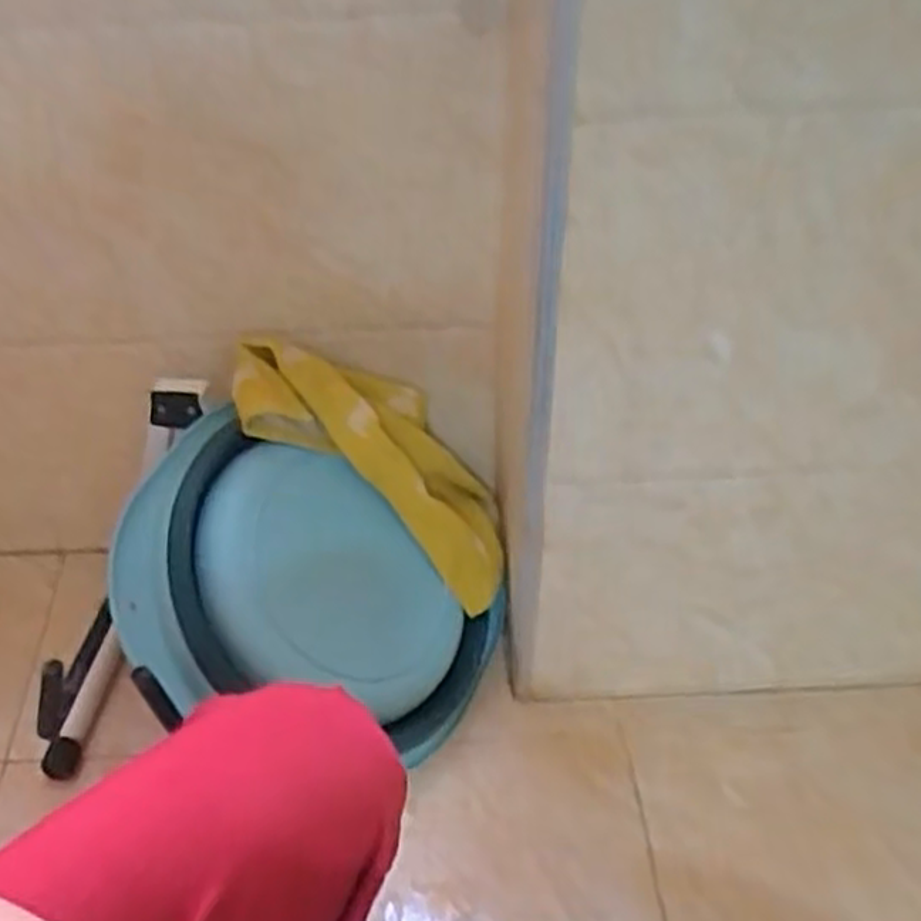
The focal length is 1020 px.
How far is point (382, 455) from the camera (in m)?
0.944
